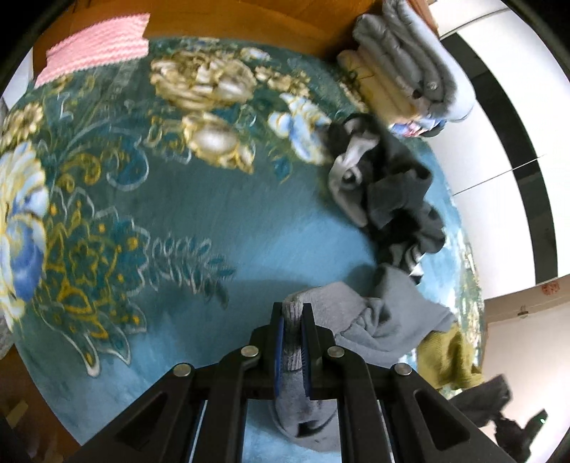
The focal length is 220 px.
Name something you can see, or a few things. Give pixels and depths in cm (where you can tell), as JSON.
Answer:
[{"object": "pink knit", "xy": [96, 46]}, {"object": "teal floral blanket", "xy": [214, 221], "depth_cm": 23.5}, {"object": "grey sweatshirt", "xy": [385, 321]}]

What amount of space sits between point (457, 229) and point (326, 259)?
1073mm

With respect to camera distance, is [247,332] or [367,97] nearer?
[247,332]

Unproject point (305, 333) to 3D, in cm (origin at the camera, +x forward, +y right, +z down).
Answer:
(9.2, 0.8, 3.7)

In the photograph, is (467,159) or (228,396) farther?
(467,159)

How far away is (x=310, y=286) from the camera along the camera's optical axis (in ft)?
0.933

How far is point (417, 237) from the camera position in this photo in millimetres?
322

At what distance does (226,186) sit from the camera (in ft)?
0.838

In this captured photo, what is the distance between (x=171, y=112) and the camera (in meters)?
0.230

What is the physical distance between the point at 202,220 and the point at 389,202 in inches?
9.75

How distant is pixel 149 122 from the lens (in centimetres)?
20.8

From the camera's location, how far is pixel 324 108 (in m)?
0.447

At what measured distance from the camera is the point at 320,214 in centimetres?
33.4

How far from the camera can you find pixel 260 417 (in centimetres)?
19.5

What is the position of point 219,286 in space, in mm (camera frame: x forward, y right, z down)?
(218, -72, 37)

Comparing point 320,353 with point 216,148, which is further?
point 216,148

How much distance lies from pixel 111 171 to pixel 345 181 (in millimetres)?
336

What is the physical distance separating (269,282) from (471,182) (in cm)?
167.7
